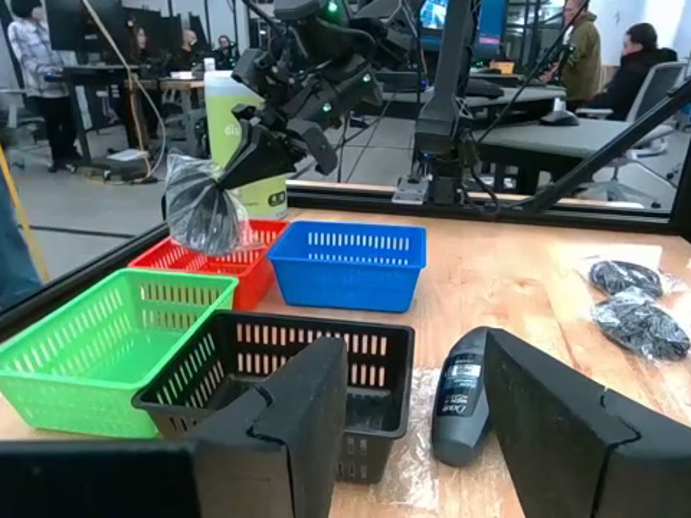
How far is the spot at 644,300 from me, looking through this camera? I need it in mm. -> 466 mm
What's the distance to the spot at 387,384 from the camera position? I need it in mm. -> 355 mm
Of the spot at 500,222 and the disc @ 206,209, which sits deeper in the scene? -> The spot at 500,222
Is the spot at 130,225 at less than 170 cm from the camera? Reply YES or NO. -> NO
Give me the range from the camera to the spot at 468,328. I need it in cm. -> 44.3 cm
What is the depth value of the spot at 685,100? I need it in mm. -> 634 mm
